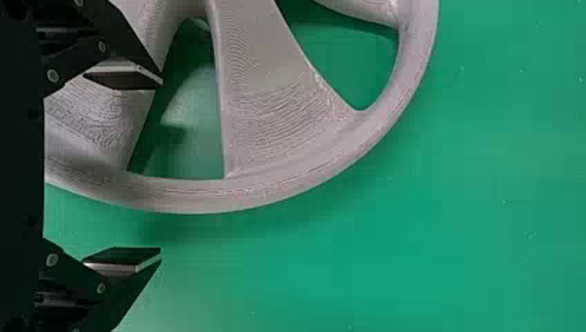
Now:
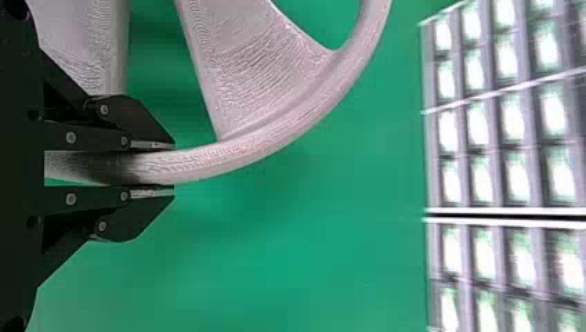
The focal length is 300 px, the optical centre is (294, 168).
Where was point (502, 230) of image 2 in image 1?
out of view
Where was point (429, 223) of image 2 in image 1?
out of view
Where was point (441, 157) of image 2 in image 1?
out of view
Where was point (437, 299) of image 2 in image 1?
out of view
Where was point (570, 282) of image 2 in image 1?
out of view
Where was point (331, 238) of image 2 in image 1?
[543, 282]
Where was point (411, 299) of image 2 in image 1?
out of view
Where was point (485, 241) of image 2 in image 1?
out of view
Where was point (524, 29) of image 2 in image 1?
out of view
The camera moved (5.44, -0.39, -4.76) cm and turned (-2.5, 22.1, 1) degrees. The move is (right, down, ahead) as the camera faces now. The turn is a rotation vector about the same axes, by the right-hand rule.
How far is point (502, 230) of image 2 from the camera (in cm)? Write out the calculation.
Same point in image 1: out of view, so can't triangulate
Estimated depth ≈ 35.9 cm
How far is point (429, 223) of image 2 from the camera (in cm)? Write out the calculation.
Same point in image 1: out of view, so can't triangulate
Estimated depth ≈ 43.6 cm
